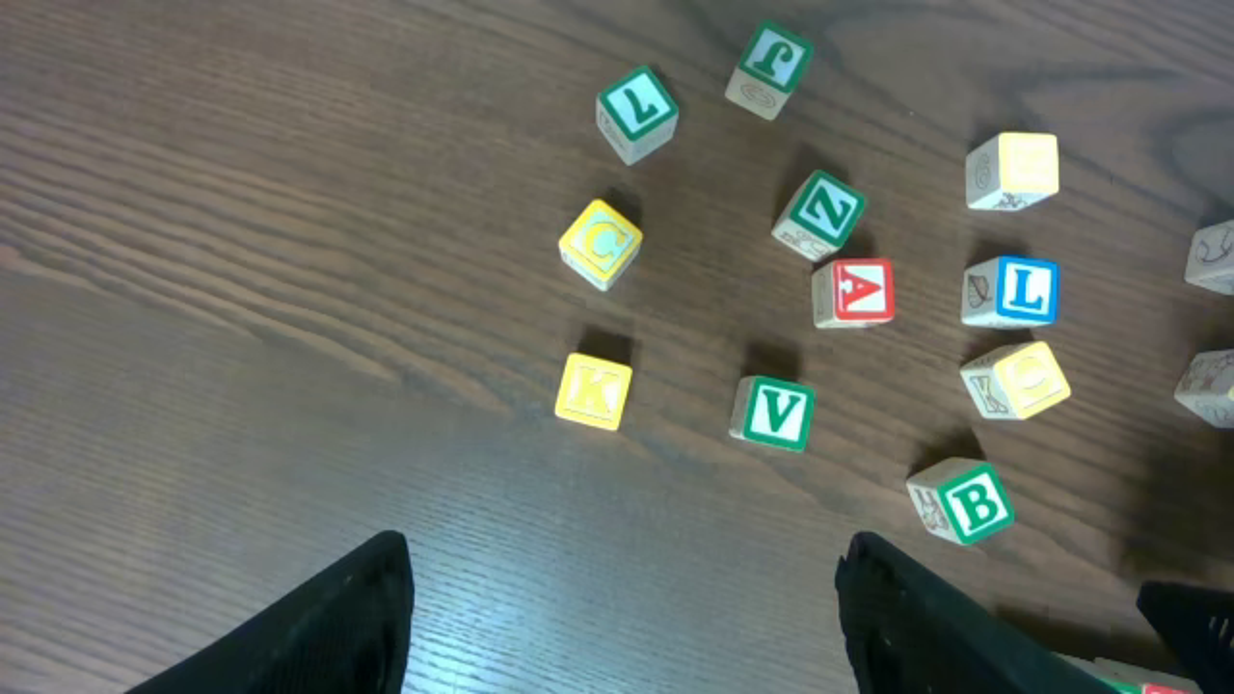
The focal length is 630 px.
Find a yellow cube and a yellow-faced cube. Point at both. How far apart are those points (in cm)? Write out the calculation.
Yellow cube: pixel (1017, 386), depth: about 29.7 cm
Yellow-faced cube: pixel (602, 240), depth: about 29.5 cm
Offset in the image plane: about 20.9 cm
Depth offset = 29.7 - 29.5 = 0.2 cm
Total distance = sqrt(offset in the image plane^2 + depth offset^2) = sqrt(20.9^2 + 0.2^2) = 20.9 cm
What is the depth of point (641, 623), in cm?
30.9
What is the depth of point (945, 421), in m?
0.32
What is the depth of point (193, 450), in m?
0.31
